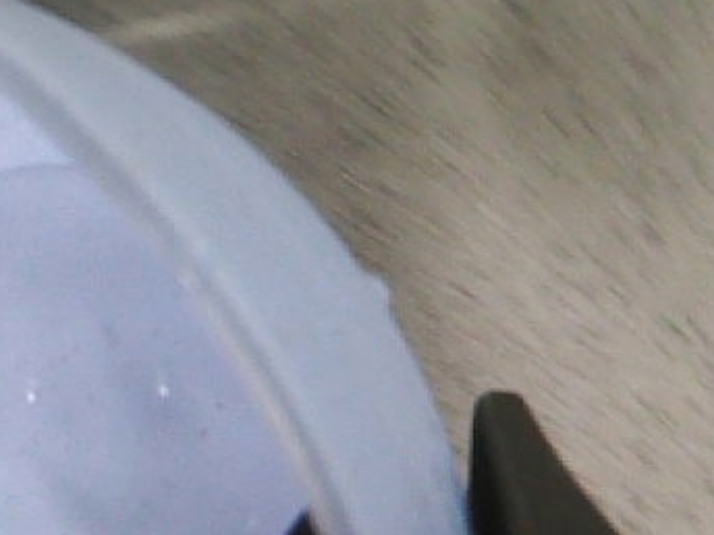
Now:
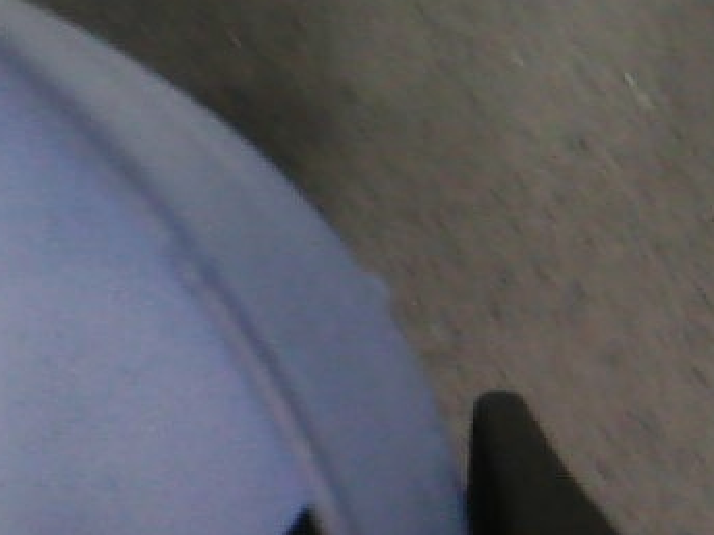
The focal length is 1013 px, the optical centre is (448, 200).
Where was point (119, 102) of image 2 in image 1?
moved
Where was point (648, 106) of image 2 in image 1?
out of view
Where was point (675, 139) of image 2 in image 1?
out of view
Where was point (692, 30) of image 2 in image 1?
out of view
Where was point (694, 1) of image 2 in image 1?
out of view
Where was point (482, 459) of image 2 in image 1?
on the gripper
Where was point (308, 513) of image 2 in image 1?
on the gripper
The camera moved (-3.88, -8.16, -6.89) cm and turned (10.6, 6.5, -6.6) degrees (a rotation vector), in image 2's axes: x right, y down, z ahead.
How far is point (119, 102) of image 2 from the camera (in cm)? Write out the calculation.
Match in image 1: it moved, so can't triangulate
Depth by eye ≈ 9.2 cm
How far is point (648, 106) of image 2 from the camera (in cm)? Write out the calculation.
Match in image 1: out of view, so can't triangulate
Depth by eye ≈ 38.8 cm
